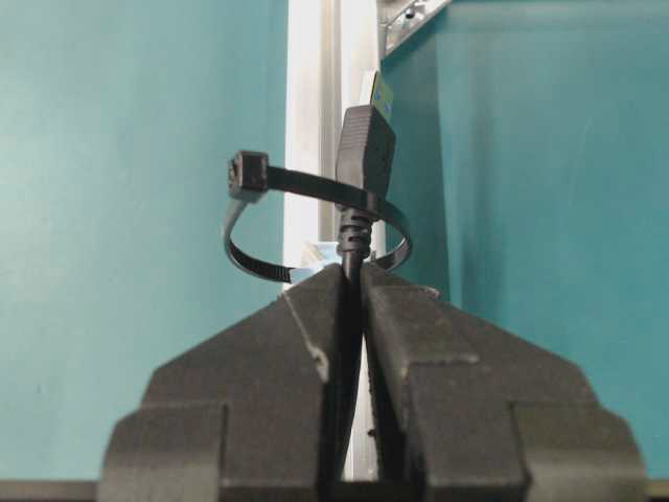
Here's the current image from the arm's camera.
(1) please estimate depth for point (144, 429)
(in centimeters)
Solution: 6.9 centimeters
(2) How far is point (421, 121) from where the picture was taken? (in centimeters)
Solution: 23.6 centimeters
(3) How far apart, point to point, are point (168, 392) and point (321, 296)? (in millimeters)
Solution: 47 millimeters
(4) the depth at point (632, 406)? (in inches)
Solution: 7.8 inches
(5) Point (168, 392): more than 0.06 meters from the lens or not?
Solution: Yes
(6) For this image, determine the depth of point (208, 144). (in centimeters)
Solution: 23.7 centimeters
